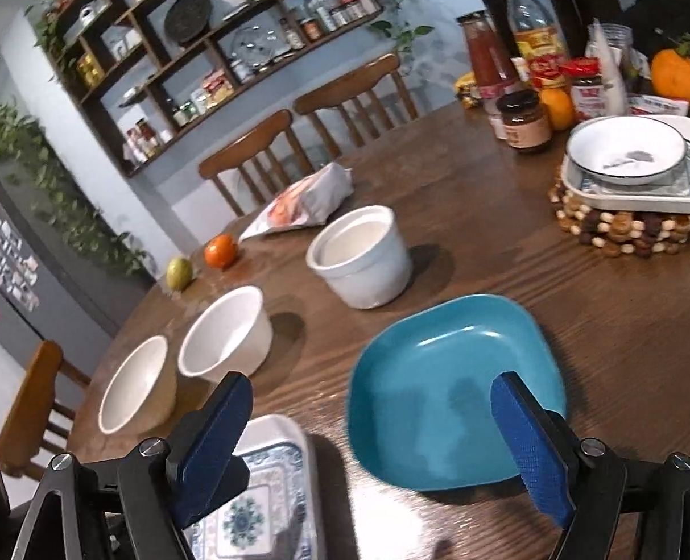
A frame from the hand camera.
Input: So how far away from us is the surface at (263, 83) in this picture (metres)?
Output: 1.231 m
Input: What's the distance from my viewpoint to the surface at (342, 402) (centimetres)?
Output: 24.6 cm
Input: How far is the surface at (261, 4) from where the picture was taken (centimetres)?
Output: 96.2 cm
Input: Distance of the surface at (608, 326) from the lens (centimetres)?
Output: 17.3 cm
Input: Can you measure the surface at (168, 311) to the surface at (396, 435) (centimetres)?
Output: 53.1 cm
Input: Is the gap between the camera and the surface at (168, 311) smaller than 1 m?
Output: yes
